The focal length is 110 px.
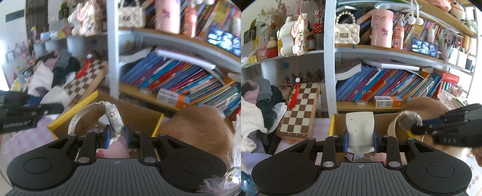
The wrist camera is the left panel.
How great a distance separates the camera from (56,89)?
17.9 cm

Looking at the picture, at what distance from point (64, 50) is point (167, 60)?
0.58 metres

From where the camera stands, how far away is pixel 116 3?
0.31 metres

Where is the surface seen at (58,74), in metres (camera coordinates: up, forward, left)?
(0.141, 0.537, 0.314)

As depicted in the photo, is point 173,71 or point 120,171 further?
point 173,71

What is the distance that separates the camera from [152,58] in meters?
0.45

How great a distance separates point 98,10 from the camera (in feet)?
1.34

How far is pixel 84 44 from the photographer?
0.77m

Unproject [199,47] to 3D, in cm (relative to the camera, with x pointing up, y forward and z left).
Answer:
(21.6, 33.0, -34.1)

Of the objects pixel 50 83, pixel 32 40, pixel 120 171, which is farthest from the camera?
pixel 32 40

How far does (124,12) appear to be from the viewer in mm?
331

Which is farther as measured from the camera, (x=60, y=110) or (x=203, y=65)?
(x=203, y=65)

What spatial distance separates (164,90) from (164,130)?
9.45 inches

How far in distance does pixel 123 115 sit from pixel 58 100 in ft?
0.79

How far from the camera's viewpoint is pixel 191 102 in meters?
0.41

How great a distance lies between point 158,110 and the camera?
556 mm

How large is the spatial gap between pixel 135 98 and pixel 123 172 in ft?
1.79

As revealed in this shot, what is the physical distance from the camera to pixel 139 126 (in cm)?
35.4

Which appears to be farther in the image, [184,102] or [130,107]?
[184,102]

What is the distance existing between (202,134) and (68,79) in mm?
602

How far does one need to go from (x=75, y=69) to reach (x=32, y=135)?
17.09 inches

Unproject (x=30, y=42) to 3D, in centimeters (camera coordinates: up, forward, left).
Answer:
(116.2, 153.1, 173.7)

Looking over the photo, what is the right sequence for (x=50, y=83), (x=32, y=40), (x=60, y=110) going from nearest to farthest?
(x=60, y=110) < (x=50, y=83) < (x=32, y=40)
